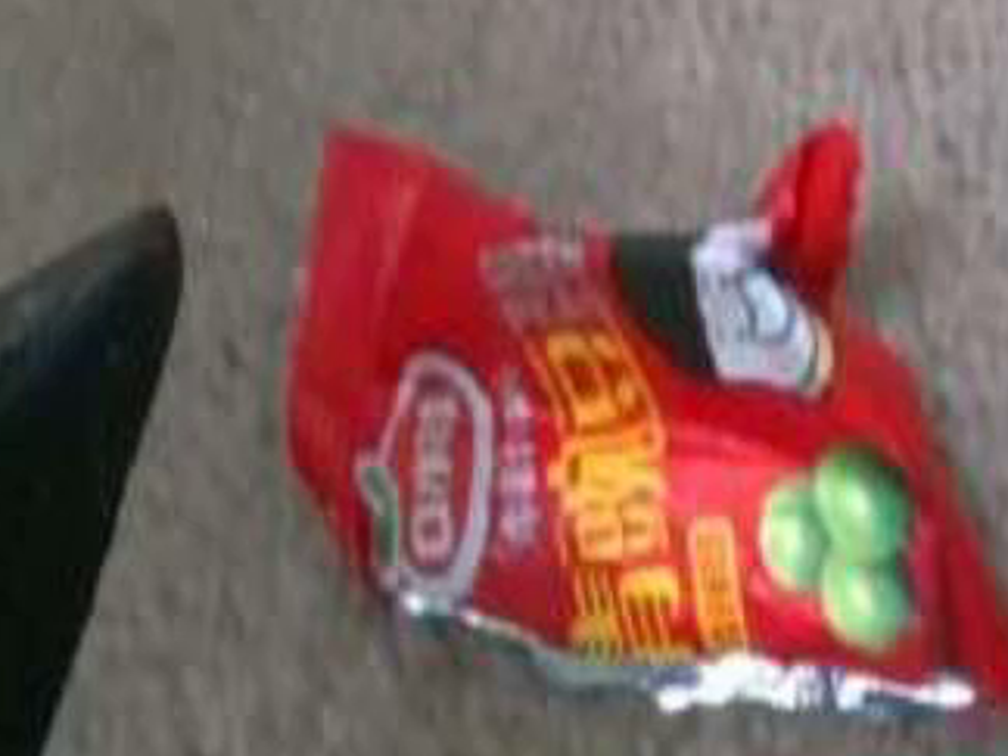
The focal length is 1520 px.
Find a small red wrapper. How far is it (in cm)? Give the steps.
Pixel: (639, 477)
Edges: (287, 425), (931, 417)
Apparent size = sqrt((931 - 287)^2 + (425 - 417)^2) = 644 px
True size ≈ 6.8 cm
Distance = focal length * true size / apparent size = 1520 * 6.8 / 644 = 16.0 cm
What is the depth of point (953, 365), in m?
0.168
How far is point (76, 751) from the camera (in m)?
0.158
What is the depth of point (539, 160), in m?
0.178
